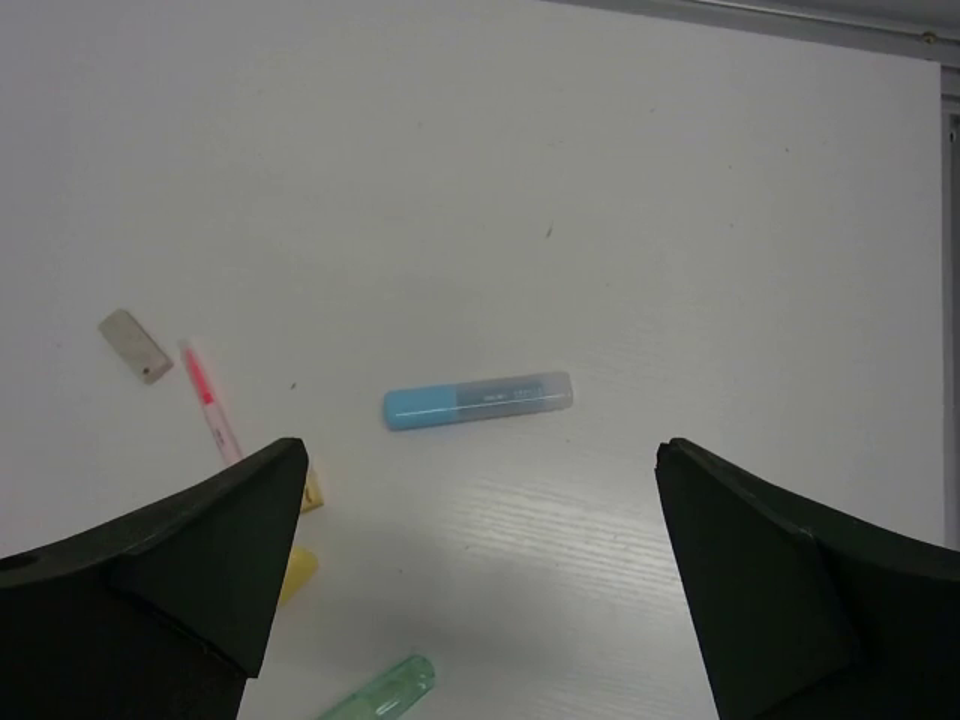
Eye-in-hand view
Input: So that the arms' paths don't cross, which object should the left-hand arm in the image handle, the pink pen at <212, 405> or the green pen at <395, 690>?
Output: the pink pen
Input: Cropping steadily from the left border, which object starts losing pixels first: the green pen at <395, 690> or the pink pen at <212, 405>?
Output: the pink pen
Input: Sorting the pink pen at <212, 405> and the green pen at <395, 690> by pixel row counted from the top, smallest first, which ends up first in the list: the green pen at <395, 690> or the pink pen at <212, 405>?
Output: the pink pen
